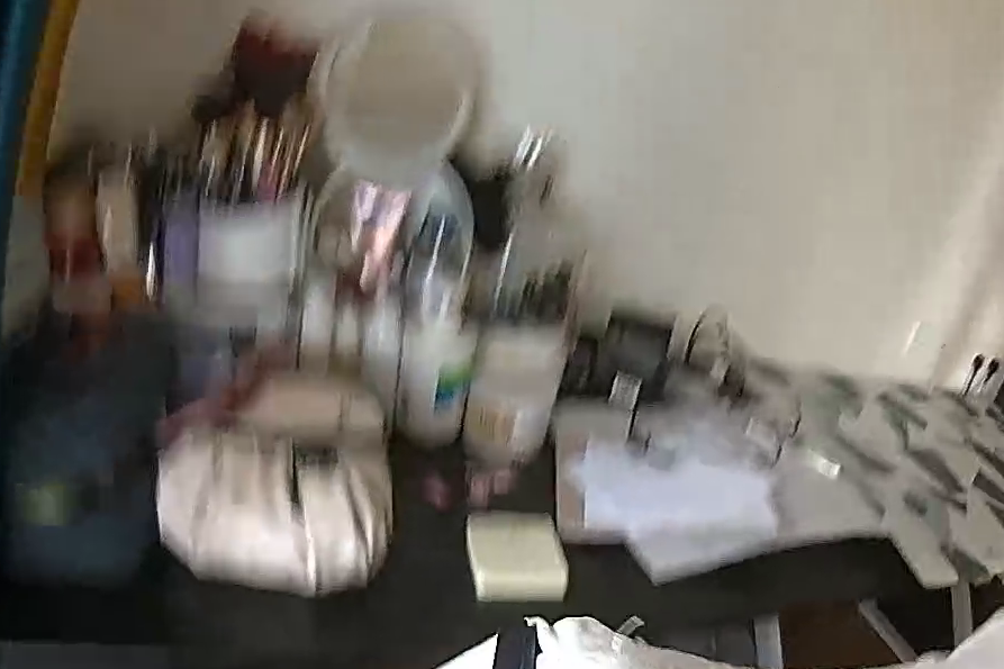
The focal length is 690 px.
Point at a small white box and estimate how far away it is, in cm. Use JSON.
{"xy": [518, 558], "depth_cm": 57.8}
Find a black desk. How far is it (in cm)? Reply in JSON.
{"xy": [344, 631], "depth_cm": 48.0}
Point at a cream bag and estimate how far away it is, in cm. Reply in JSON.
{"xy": [277, 507], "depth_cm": 46.2}
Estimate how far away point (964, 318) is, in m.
1.204
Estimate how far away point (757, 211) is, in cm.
94.9
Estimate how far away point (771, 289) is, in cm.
102.9
